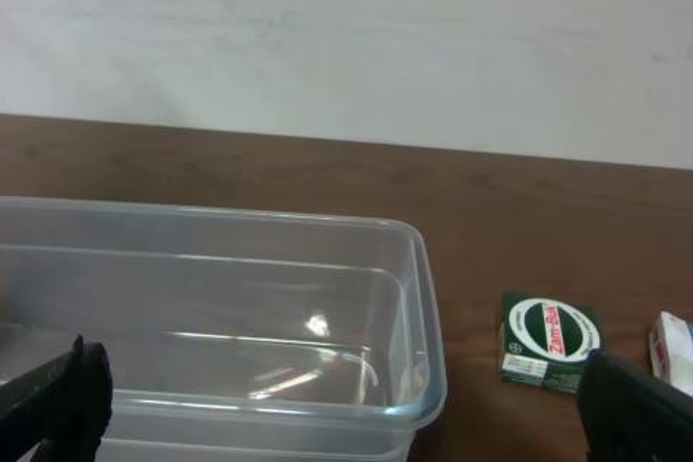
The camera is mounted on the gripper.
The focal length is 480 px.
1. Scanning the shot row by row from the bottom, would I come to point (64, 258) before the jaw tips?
no
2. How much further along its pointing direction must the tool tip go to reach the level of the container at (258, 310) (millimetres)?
~179 mm
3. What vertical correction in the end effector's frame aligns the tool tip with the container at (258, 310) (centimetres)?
down 11.4 cm
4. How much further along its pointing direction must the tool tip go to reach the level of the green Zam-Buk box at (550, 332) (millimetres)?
~171 mm
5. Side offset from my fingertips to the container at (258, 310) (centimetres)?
left 5.6 cm
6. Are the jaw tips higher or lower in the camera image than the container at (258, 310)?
lower
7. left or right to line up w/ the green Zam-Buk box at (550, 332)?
right
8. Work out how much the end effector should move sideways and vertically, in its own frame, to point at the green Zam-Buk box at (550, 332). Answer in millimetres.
right 131 mm / down 124 mm
